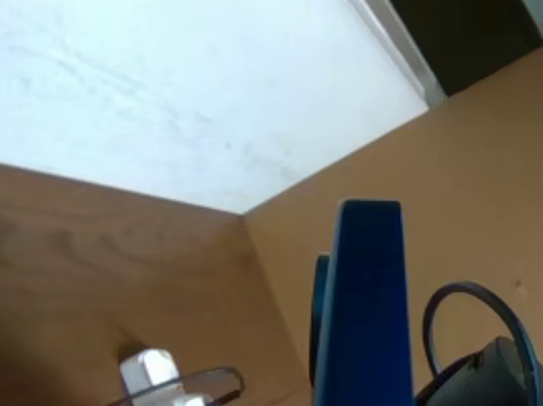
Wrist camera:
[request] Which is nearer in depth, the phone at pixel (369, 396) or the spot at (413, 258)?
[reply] phone at pixel (369, 396)
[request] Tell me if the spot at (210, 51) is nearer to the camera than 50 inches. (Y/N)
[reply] Y
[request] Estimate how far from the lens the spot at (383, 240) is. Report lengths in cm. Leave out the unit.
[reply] 10.2
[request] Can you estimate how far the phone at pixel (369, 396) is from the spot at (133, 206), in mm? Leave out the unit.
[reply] 777
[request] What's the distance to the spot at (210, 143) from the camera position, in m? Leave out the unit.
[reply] 0.801
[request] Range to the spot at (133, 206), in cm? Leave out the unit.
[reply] 83.3
